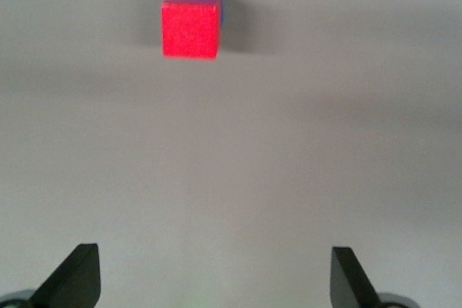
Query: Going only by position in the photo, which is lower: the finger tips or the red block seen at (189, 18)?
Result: the finger tips
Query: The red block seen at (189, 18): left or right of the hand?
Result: left
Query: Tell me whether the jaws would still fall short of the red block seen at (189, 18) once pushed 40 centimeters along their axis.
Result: no
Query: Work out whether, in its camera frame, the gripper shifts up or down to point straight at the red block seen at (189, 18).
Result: up
